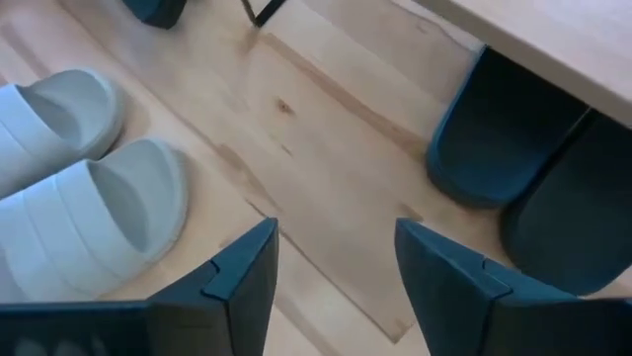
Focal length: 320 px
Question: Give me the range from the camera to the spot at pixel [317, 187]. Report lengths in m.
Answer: 0.274 m

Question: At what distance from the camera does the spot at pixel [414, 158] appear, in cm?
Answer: 26.8 cm

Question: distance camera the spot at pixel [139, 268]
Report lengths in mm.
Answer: 258 mm

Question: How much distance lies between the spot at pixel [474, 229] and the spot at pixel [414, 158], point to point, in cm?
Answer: 7.3 cm

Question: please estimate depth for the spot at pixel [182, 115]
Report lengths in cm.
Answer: 30.7 cm

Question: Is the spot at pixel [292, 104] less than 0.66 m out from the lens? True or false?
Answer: True

